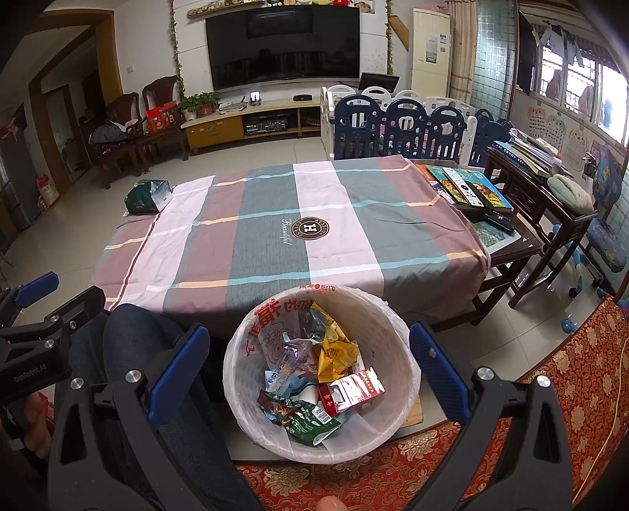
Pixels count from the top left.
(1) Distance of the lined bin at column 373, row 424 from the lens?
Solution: 10.7 in
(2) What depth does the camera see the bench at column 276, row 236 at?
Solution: 20.6 in
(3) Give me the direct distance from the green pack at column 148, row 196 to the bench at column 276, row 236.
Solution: 17.6 in
